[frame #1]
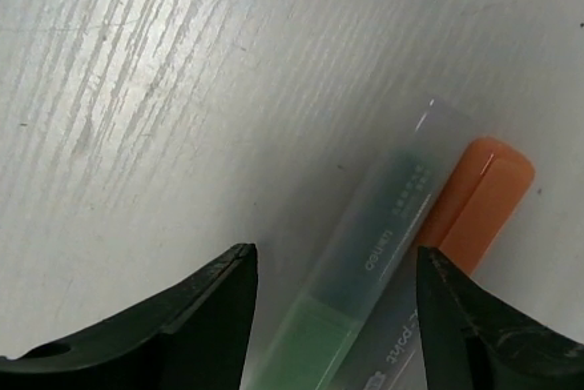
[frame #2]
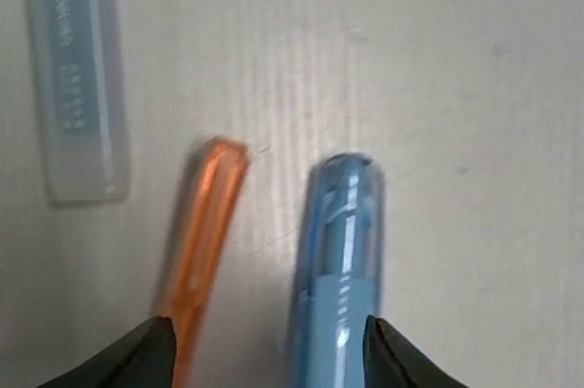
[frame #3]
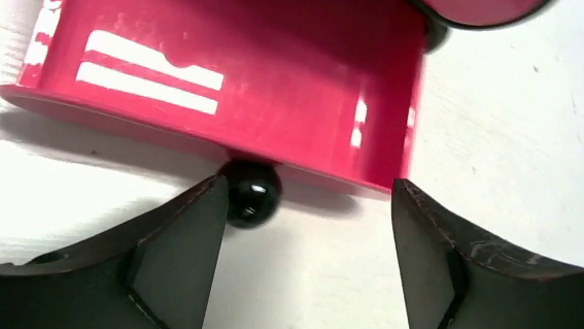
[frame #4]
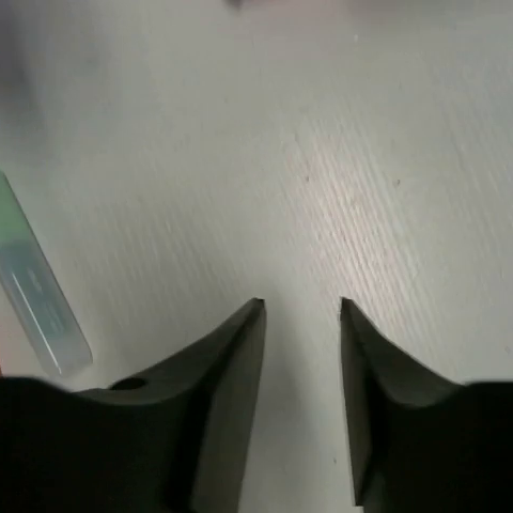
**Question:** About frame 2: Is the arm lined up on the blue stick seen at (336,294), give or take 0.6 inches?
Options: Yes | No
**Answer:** No

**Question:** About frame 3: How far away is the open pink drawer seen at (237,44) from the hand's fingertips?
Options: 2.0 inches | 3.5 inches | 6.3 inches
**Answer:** 3.5 inches

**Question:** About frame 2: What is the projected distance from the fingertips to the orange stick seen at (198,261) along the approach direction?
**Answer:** 1.1 inches

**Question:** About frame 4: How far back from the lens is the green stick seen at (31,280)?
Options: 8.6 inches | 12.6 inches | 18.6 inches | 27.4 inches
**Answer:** 8.6 inches

